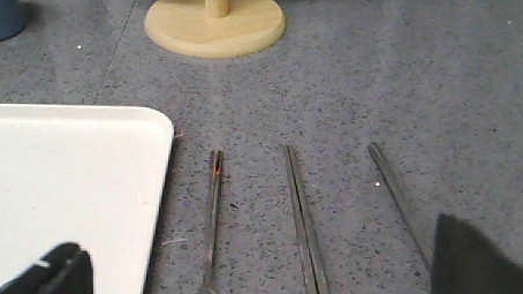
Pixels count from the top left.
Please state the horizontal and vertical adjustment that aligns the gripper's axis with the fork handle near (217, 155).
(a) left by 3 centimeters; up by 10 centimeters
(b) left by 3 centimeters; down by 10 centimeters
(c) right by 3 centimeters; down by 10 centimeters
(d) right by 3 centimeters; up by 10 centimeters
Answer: b
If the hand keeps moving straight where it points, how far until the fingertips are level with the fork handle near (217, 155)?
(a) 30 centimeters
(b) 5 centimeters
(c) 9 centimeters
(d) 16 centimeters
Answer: a
